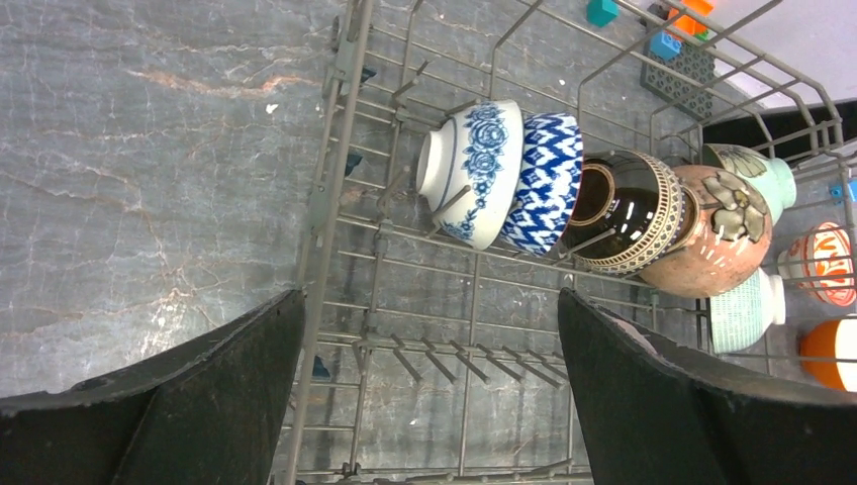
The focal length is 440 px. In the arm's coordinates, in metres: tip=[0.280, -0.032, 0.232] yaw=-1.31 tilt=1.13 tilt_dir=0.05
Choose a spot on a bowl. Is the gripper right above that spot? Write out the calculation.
Bowl: pixel (549, 181)
Where the gripper would land: (316, 319)
Gap right in the image ≈ 0.129 m
Gap up in the image ≈ 0.090 m
Image right, in the arm's axes = (cos(yaw), sin(yaw)) = (cos(-1.31), sin(-1.31)) = (0.258, -0.966)
Image up, in the arm's axes = (-sin(yaw), cos(yaw)) = (0.966, 0.258)
Move = gap right × image right + gap up × image up = 0.129 × (0.258, -0.966) + 0.090 × (0.966, 0.258) = (0.120, -0.101) m
Goal = tip + move = (0.280, -0.032) + (0.120, -0.101) = (0.400, -0.133) m
Length of the move = √(0.120² + (-0.101)²) = 0.157 m
Lined up (within 0.02 m)? 0.157 ≥ 0.02, so no
